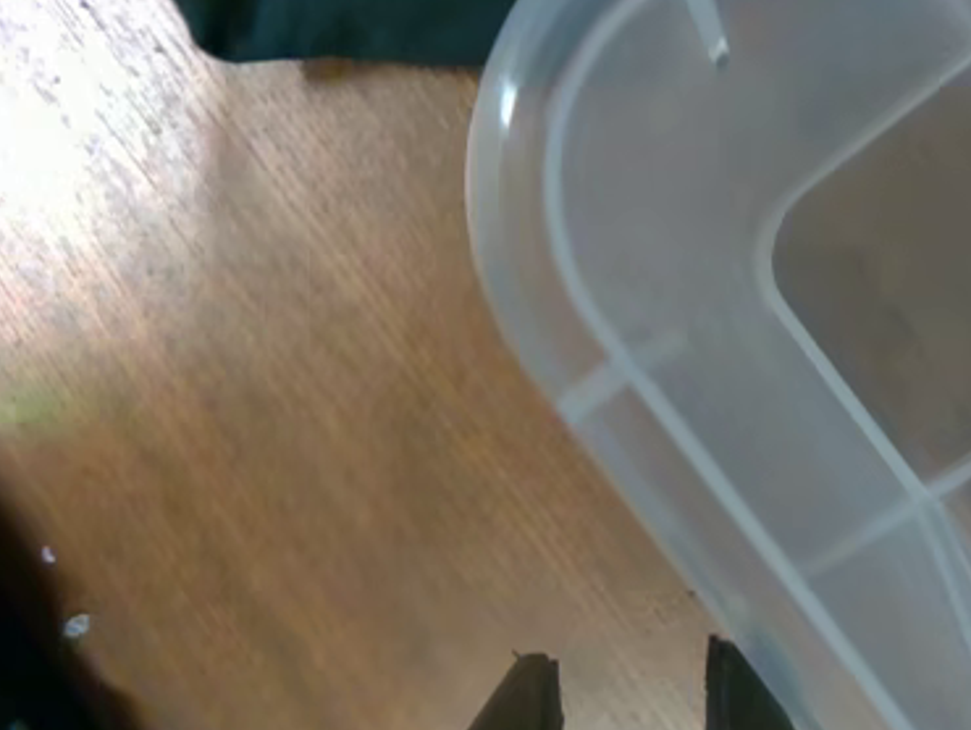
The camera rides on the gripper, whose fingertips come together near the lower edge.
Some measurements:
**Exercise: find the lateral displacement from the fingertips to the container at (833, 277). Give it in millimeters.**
right: 55 mm

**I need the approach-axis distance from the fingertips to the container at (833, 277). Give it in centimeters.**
approximately 12.2 cm

